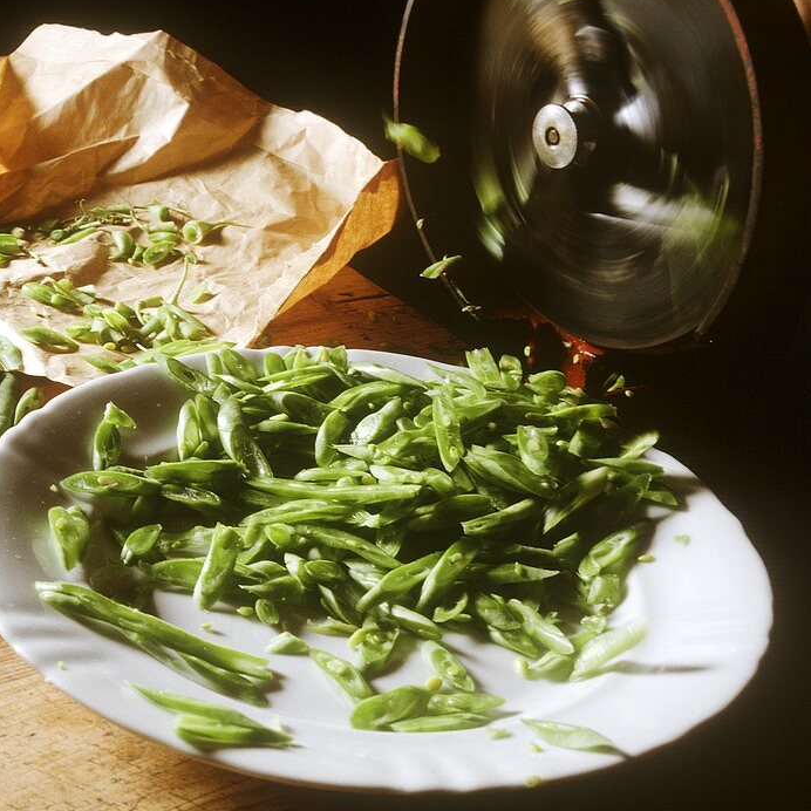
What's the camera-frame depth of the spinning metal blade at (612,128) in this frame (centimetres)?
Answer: 66.9 centimetres
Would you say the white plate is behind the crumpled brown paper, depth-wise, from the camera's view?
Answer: No
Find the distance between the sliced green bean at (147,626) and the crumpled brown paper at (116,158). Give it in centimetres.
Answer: 44.7 centimetres
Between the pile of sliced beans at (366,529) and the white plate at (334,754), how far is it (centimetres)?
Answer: 12.9 centimetres
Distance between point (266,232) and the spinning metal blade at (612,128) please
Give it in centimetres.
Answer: 27.3 centimetres
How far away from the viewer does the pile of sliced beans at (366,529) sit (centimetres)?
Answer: 65.7 centimetres
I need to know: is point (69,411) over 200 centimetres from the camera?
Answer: No
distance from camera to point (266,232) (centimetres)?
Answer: 91.8 centimetres
